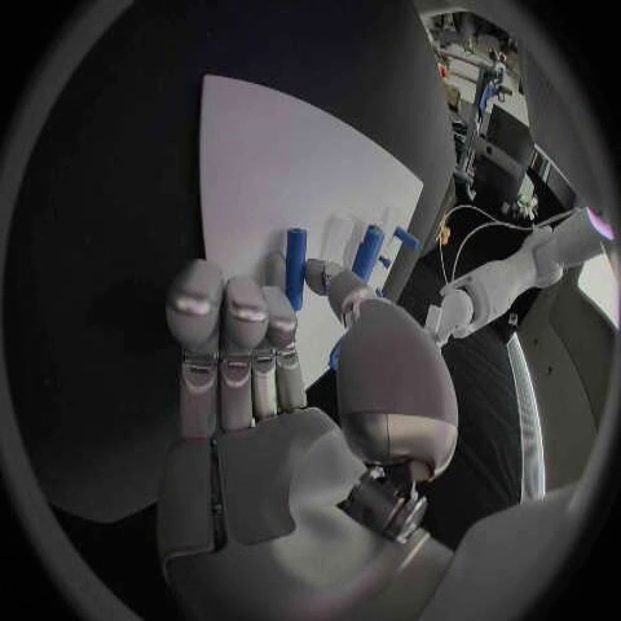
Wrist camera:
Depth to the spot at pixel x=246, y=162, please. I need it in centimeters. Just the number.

8.3

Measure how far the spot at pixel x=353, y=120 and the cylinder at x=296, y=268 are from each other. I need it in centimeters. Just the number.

11.1

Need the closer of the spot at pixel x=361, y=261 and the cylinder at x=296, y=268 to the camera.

cylinder at x=296, y=268

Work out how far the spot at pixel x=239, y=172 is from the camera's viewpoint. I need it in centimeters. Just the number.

8.4

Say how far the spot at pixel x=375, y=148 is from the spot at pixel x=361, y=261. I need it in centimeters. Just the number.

10.1

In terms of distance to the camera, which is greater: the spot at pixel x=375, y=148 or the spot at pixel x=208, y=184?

spot at pixel x=375, y=148

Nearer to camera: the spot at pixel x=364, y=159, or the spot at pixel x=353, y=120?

spot at pixel x=353, y=120

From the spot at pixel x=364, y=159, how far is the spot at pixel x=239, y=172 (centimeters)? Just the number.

11.9

